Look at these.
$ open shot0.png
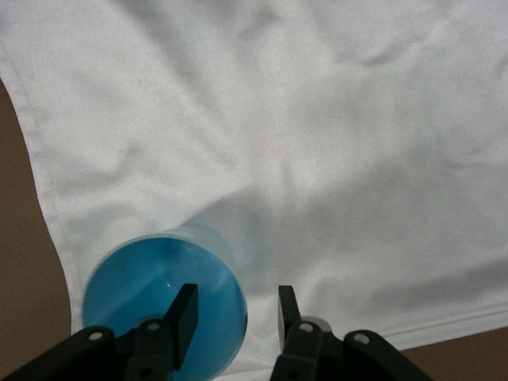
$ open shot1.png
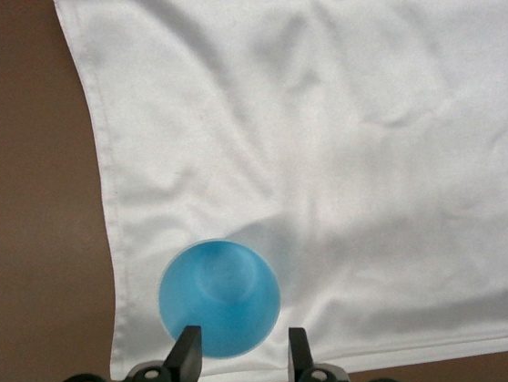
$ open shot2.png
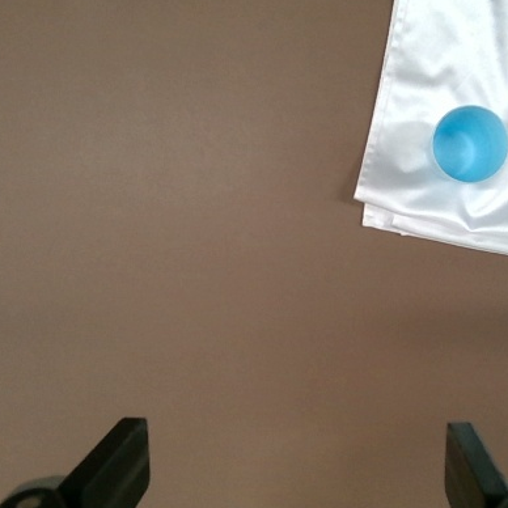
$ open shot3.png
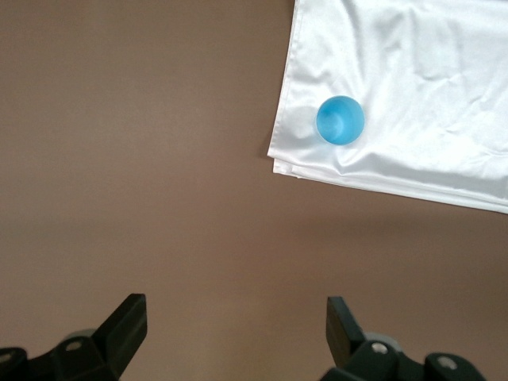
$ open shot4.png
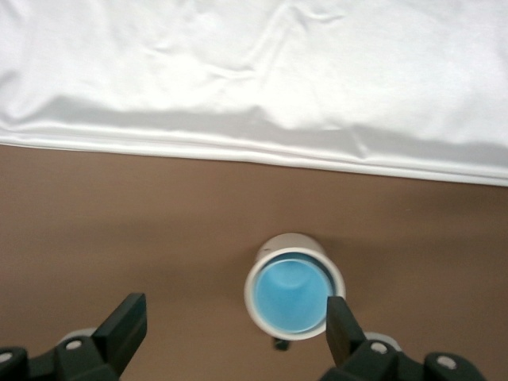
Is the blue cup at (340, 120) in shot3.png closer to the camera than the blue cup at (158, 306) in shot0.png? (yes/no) no
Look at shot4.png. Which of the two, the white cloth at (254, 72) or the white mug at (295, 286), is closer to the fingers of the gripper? the white mug
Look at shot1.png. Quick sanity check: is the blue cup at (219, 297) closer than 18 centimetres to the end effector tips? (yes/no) yes
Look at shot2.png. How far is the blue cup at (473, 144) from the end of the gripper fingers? about 40.0 centimetres
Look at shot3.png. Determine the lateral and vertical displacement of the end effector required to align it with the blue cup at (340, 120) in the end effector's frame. right 14.2 centimetres, up 14.8 centimetres
